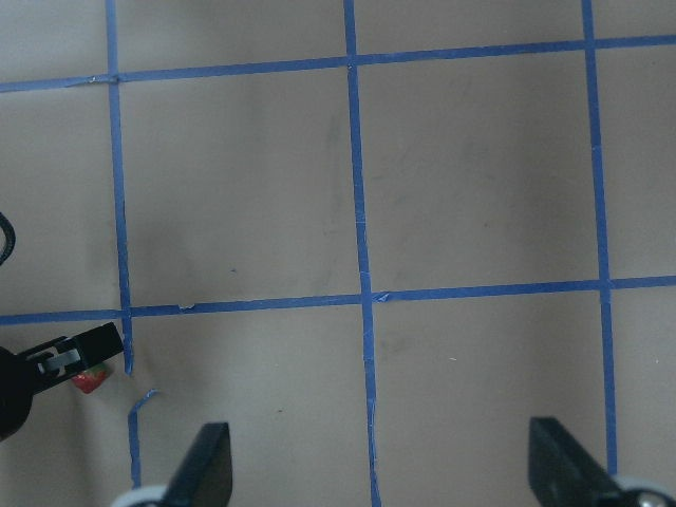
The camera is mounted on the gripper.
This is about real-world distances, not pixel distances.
### Between the spot at pixel (14, 341) and the spot at pixel (81, 97), what's the distance?
around 25.2 centimetres

### How far from the camera would you say the spot at pixel (14, 341) is?
around 48.7 centimetres

### distance camera the spot at pixel (355, 63)
around 47.9 centimetres

